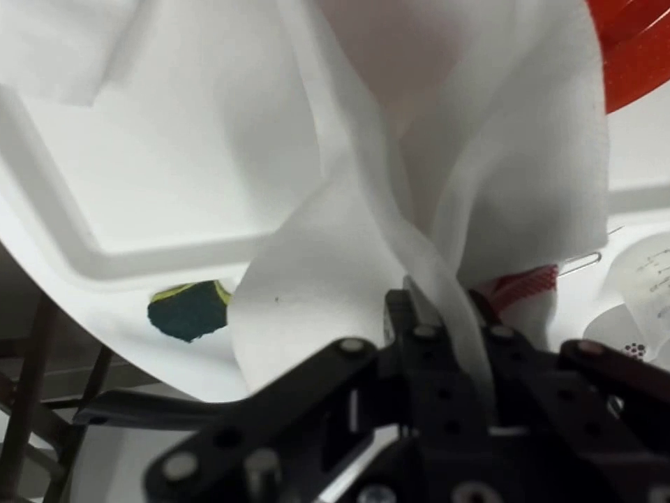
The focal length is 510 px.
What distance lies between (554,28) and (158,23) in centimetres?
19.5

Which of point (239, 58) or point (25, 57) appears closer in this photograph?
point (25, 57)

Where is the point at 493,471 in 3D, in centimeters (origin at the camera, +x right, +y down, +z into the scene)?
(2.3, 3.2, 7.6)

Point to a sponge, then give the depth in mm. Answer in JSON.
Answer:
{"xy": [189, 309], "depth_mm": 407}

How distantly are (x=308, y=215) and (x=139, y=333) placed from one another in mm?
333

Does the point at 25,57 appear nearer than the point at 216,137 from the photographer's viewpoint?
Yes

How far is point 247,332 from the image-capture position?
0.202 meters

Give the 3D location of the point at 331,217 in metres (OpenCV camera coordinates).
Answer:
(-0.001, -0.012, 0.180)

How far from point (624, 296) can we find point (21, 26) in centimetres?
45.3

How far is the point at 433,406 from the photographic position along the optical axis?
0.310 feet

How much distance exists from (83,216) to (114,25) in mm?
154

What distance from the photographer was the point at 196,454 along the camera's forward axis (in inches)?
3.43

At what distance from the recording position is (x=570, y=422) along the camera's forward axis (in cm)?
9.1

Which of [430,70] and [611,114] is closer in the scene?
[430,70]

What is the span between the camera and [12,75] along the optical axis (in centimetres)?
23.3

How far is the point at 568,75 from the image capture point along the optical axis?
0.499 feet

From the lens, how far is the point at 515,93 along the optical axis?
0.512 feet

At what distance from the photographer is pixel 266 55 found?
279 mm
